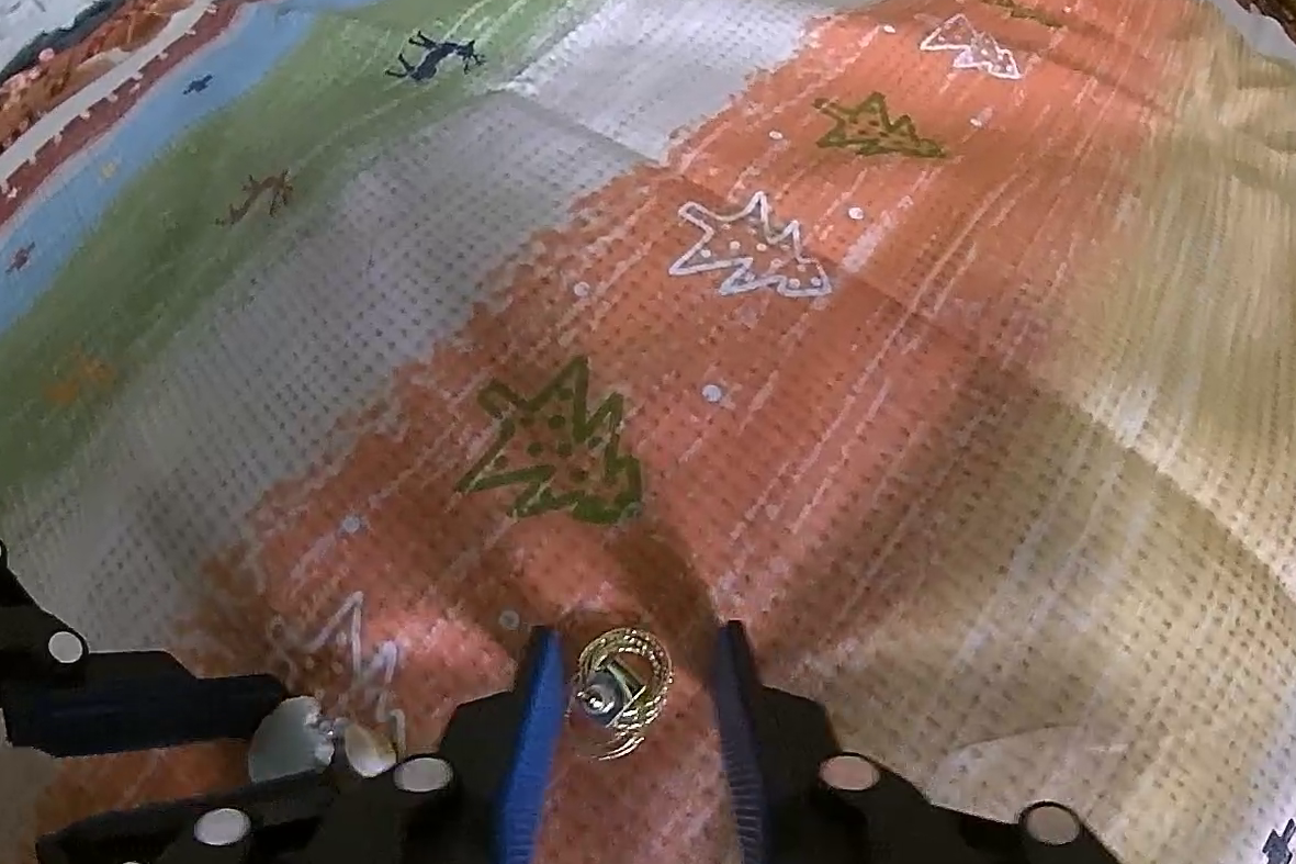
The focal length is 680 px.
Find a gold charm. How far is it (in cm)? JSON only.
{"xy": [622, 689], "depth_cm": 11.8}
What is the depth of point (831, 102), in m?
0.175
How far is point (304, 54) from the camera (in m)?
0.213
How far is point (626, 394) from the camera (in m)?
0.141
